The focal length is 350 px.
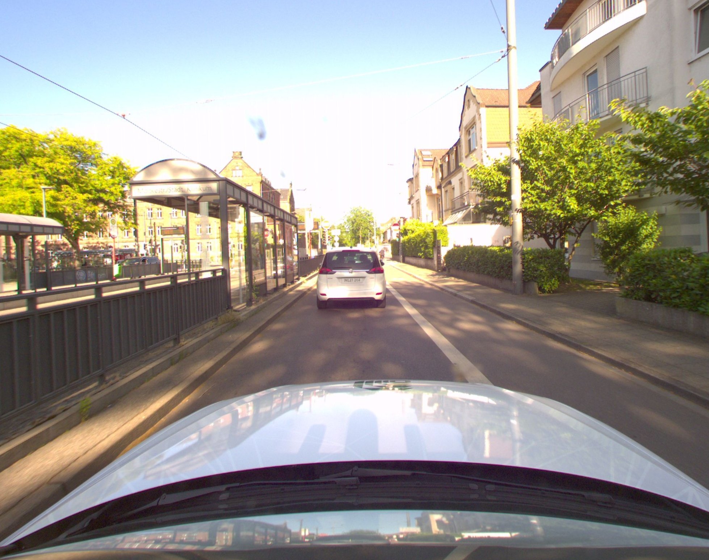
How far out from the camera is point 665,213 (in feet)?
31.3

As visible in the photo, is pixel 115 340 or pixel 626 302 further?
pixel 626 302

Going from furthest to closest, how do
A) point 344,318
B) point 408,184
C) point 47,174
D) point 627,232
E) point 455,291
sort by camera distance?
point 408,184 > point 47,174 > point 455,291 > point 627,232 > point 344,318

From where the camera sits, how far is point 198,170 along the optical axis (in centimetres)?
691

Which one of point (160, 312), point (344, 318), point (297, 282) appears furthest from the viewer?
point (297, 282)

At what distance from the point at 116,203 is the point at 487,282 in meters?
37.2

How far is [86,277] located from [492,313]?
66.4 feet

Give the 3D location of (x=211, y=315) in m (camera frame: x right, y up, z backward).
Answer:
(-2.43, -0.57, -6.31)

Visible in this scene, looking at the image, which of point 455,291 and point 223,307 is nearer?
point 223,307

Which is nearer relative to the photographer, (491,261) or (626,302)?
(626,302)

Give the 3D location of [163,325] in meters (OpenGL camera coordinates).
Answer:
(-2.44, -0.57, -4.80)

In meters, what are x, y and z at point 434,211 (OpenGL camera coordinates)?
(9.78, 8.20, -41.35)

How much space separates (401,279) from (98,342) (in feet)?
50.5

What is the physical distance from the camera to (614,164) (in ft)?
26.3

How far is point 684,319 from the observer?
16.5 ft

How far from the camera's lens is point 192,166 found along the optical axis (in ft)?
22.7

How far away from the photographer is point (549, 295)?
8.96m

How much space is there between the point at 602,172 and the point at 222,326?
984 centimetres

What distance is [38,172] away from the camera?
2964 cm

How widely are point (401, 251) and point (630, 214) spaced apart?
2519cm

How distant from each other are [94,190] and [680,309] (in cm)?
4046

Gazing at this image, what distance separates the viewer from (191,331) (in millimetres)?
5723

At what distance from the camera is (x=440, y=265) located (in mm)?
20255
